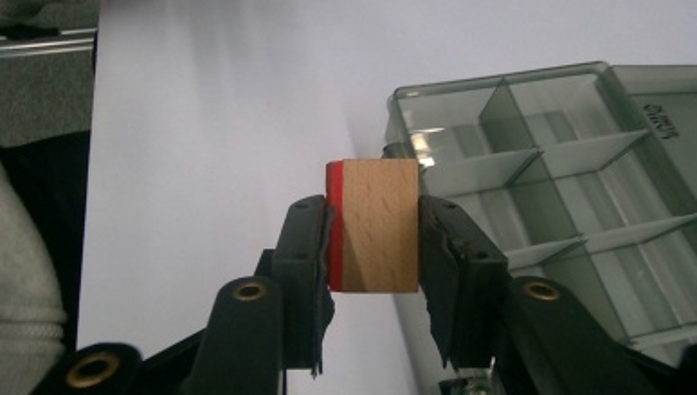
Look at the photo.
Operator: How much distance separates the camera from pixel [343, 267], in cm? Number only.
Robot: 9
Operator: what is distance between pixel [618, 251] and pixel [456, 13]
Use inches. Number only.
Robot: 8
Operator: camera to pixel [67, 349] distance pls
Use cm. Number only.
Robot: 23
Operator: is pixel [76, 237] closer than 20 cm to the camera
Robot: Nope.
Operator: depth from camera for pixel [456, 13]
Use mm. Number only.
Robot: 299
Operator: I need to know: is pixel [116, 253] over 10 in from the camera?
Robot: Nope.
